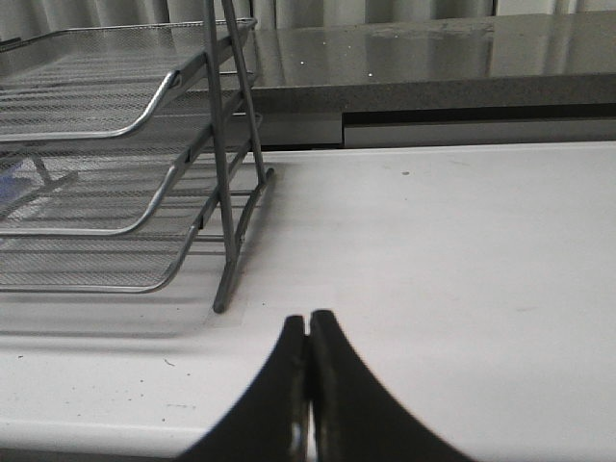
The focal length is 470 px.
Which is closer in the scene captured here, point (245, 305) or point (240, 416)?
point (240, 416)

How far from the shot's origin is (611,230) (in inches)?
18.33

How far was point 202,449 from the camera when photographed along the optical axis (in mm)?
63

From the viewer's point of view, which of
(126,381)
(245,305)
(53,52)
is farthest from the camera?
(53,52)

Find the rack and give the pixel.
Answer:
(115,174)

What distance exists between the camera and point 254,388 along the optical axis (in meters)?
0.081

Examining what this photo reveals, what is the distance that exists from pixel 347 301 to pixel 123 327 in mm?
184

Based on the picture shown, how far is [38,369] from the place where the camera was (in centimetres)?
35.3

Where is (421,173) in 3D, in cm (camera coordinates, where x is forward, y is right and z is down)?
(60.3, 14.8, -5.9)

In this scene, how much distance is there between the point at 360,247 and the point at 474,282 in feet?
0.364

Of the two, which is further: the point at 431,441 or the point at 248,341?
the point at 248,341

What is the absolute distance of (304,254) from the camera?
46.4 centimetres

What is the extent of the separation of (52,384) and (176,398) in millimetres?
94

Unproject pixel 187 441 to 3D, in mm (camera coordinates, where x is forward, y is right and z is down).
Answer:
(296, -73, 137)

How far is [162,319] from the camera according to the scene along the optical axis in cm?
39.4

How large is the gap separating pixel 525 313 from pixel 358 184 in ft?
0.887

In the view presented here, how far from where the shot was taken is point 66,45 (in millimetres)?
590

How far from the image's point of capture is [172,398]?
12.69 inches
